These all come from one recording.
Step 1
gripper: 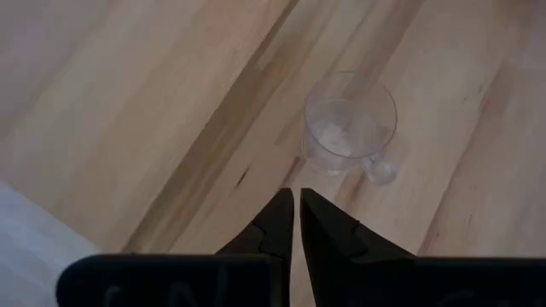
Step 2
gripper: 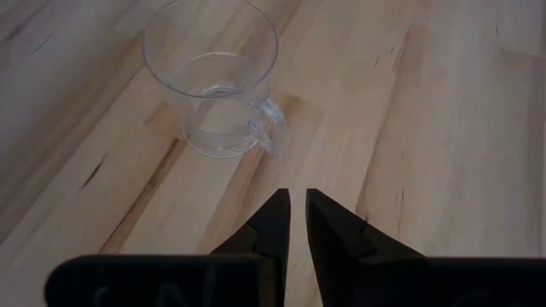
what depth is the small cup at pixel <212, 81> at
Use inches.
9.3 inches.
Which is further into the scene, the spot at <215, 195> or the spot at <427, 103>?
The spot at <427, 103>.
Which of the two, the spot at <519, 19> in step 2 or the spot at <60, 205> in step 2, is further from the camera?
The spot at <519, 19> in step 2.
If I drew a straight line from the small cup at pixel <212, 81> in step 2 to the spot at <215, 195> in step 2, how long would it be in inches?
3.9 inches.
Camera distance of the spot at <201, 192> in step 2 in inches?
7.8 inches.
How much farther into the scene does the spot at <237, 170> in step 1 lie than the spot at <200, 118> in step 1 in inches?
5.7 inches.
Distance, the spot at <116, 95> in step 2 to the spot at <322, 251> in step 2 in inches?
8.4 inches.
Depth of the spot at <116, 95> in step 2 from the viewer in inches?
8.7 inches.
